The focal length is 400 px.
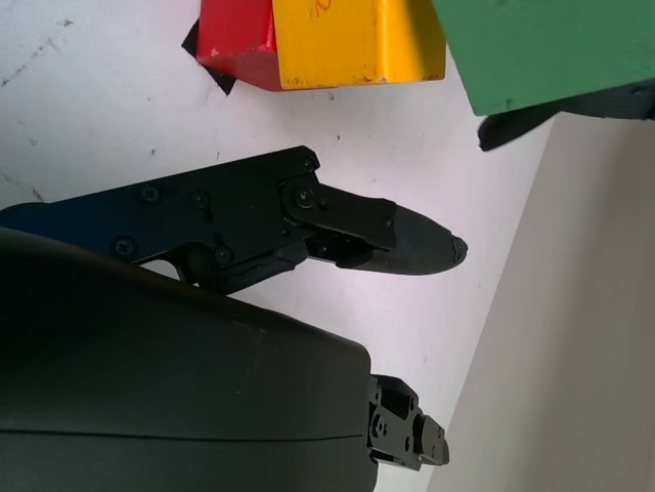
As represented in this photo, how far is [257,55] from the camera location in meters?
0.150

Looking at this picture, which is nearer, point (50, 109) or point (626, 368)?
point (50, 109)

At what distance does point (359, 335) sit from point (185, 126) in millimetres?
223

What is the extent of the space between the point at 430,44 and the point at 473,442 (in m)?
0.710

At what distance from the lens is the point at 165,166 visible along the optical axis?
0.559ft

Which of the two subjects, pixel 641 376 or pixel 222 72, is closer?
pixel 222 72

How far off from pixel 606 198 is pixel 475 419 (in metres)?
0.600

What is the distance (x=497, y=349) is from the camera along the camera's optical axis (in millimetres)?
730

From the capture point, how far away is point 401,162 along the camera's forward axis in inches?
13.13

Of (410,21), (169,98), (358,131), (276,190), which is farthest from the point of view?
(358,131)

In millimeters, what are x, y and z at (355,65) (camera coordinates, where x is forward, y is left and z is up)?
(125, -6, 57)

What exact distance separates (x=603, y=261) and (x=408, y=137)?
29.45 inches

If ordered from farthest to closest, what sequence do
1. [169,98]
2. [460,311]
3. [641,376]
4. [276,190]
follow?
[641,376], [460,311], [169,98], [276,190]

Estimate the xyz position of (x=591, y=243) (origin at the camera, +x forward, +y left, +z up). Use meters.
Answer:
(0.873, -0.558, 0.008)

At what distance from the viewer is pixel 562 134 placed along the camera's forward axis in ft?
2.690

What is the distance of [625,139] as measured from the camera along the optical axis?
3.104ft

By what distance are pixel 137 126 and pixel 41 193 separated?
0.042m

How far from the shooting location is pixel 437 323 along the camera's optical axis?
1.588 ft

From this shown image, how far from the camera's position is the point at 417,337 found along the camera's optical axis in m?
0.440

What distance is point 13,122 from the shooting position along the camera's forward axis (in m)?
0.127

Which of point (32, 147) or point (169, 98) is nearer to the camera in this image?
point (32, 147)

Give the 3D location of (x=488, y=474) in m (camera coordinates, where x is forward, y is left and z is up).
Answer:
(0.673, -0.257, -0.383)

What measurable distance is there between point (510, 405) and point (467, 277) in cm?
32.4
